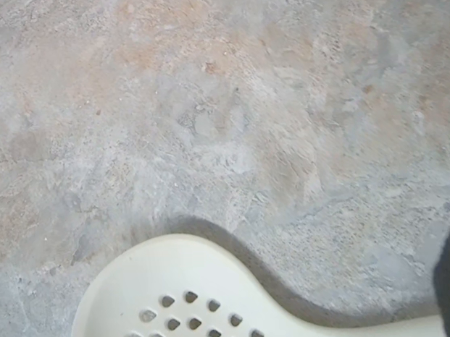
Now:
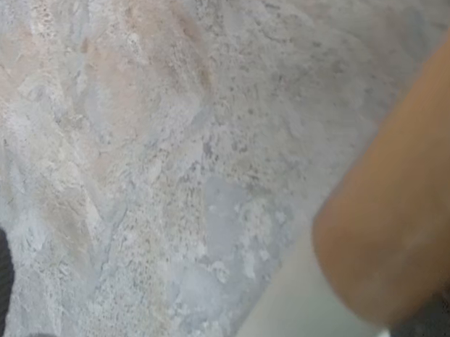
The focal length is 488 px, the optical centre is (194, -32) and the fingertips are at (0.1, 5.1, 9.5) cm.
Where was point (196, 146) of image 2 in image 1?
[439, 200]
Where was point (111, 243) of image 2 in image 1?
[324, 207]
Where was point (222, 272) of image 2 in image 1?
[420, 269]
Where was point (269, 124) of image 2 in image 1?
out of view
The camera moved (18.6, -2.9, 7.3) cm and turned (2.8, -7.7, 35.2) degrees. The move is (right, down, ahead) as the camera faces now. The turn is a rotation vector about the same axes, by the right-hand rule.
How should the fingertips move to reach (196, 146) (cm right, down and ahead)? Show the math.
In image 1: (439, 200)
Lens distortion: small
Without the rotation = (439, 200) rotated by (-2.8, 7.7, -35.2) degrees = (641, 25)
Parallax in x = 641 − 196 = 445 px
Pixels from centre = 641 − 194 = 447 px
Depth = (focal length × move right − pixels from centre × move ahead) ÷ parallax = (488 × 18.6 − 447 × 7.3) ÷ 445 = (9076.8 − 3263.1) ÷ 445 = 5813.7 ÷ 445 = 13.1 cm
Right of the camera ≈ 0.1 cm
Down from the camera ≈ 4.5 cm
Offset = (right, down, depth) − fingertips = (0.1, 4.5, 13.1) − (0.1, 5.1, 9.5) = (0.0, -0.6, 3.6) cm
Between the fingers? no
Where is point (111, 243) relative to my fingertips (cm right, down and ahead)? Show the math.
In image 1: (324, 207)
Lens distortion: small
Without the rotation = (324, 207) rotated by (-2.8, 7.7, -35.2) degrees = (532, 102)
Parallax in x = 532 − 111 = 421 px
Pixels from centre = 532 − 194 = 338 px
Depth = (focal length × move right − pixels from centre × move ahead) ÷ parallax = (488 × 18.6 − 338 × 7.3) ÷ 421 = (9076.8 − 2467.4) ÷ 421 = 6609.4 ÷ 421 = 15.7 cm
Right of the camera ≈ -2.7 cm
Down from the camera ≈ 8.2 cm
Offset = (right, down, depth) − fingertips = (-2.7, 8.2, 15.7) − (0.1, 5.1, 9.5) = (-2.8, 3.1, 6.2) cm
Between the fingers? no
